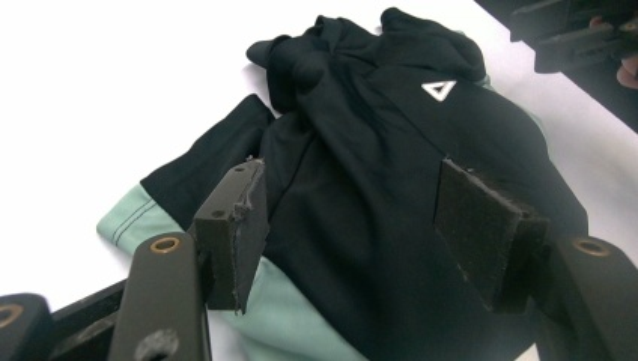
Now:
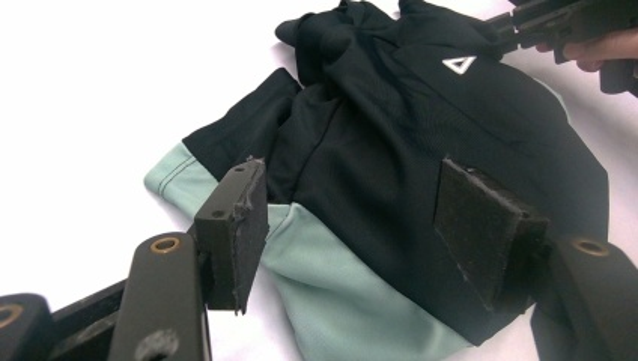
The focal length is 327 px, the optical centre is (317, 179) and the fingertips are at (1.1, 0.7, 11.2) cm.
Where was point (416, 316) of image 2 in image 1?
out of view
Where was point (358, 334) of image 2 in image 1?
out of view
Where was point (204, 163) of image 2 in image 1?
[164, 207]
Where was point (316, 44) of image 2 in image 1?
[289, 71]
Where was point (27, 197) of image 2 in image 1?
out of view
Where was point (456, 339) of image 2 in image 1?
out of view
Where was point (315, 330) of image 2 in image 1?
out of view
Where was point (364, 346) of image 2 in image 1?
out of view
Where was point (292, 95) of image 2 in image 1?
[264, 126]
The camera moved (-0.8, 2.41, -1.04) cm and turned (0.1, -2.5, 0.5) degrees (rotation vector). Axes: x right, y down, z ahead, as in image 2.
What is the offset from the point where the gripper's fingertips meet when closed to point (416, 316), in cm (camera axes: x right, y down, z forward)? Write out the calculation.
In image 1: out of view, so can't triangulate
Estimated depth: about 14.8 cm
Right of the camera = (x - centre x) * depth / focal length = (416 - 317) * 14.8 / 327 = 4.5 cm
Down from the camera = (y - centre y) * depth / focal length = (316 - 179) * 14.8 / 327 = 6.2 cm
From the fingertips = (right, down, depth) - fingertips = (4.5, 6.2, 14.8) - (1.1, 0.7, 11.2) = (3.4, 5.5, 3.6) cm
Between the fingers? no
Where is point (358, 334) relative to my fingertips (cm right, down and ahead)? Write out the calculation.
In image 1: out of view, so can't triangulate
Estimated depth: about 14.9 cm
Right of the camera = (x - centre x) * depth / focal length = (358 - 317) * 14.9 / 327 = 1.9 cm
Down from the camera = (y - centre y) * depth / focal length = (334 - 179) * 14.9 / 327 = 7.1 cm
From the fingertips = (right, down, depth) - fingertips = (1.9, 7.1, 14.9) - (1.1, 0.7, 11.2) = (0.8, 6.4, 3.7) cm
Between the fingers? no
